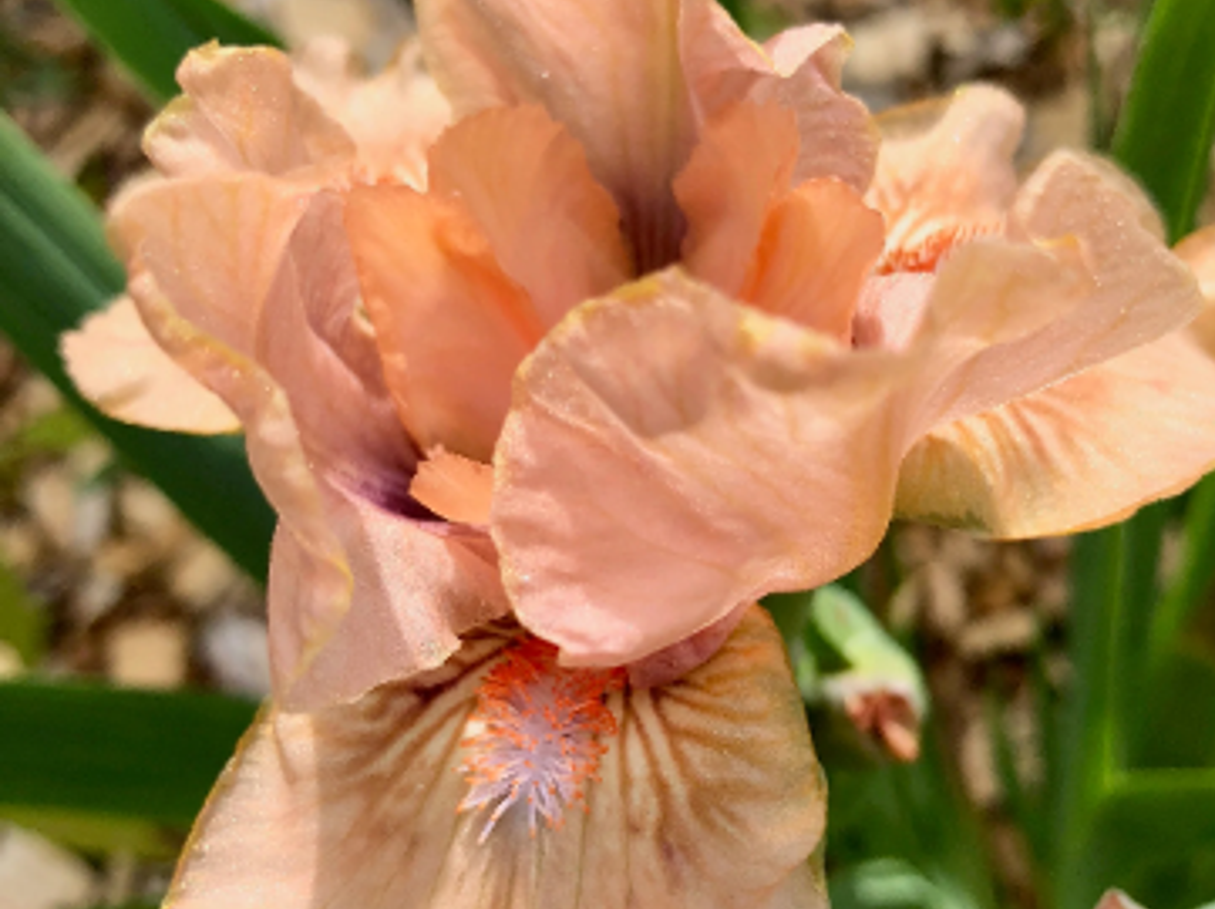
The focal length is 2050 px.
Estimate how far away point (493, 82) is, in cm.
17.1
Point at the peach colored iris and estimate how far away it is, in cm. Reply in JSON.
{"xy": [597, 503], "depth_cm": 14.6}
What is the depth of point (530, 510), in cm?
14.6
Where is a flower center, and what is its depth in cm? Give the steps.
Pixel: (536, 735)
Endpoints: (482, 839), (557, 654)
Size in the image = sqrt((557 - 482)^2 + (839 - 654)^2) = 200 px
Physical size: about 1.5 cm
Distance = focal length * physical size / size in the image = 2050 * 1.5 / 200 = 15.4 cm
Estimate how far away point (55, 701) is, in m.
0.18
